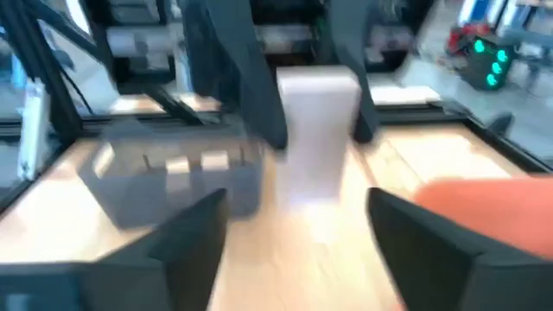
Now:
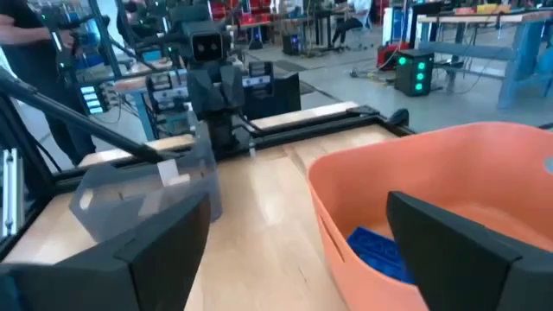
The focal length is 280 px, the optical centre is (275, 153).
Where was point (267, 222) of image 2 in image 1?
[315, 236]
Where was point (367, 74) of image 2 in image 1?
[432, 57]
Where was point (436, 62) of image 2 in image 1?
[521, 55]
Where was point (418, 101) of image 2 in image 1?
[487, 98]
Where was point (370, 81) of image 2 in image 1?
[434, 66]
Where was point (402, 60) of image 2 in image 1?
[479, 46]
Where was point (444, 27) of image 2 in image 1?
[546, 13]
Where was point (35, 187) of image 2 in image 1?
[60, 127]
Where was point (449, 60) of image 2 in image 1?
[538, 56]
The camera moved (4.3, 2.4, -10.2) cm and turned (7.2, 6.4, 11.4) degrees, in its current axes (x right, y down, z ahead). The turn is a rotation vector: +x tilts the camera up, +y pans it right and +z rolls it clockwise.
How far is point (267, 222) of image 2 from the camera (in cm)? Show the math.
In image 1: (315, 236)
Lens distortion: small
Corrected for the turn = (315, 236) rotated by (-7.2, -6.4, -11.4) degrees = (304, 267)
Disparity in y = 267 − 222 = 45 px
Pixels from centre = 267 − 153 = 114 px
Depth = (focal length × move down − pixels from centre × move ahead) ÷ disparity = (280 × 2.4 − 114 × (-10.2)) ÷ 45 = (672 − (-1162.8)) ÷ 45 = 1834.8 ÷ 45 = 40.8 cm
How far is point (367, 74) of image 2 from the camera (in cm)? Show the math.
In image 1: (432, 57)
Lens distortion: small
Corrected for the turn = (432, 57) rotated by (-7.2, -6.4, -11.4) degrees = (372, 75)
Disparity in x = 372 − 367 = 5 px, too small to triangulate
Depth by eye ≈ 417.2 cm
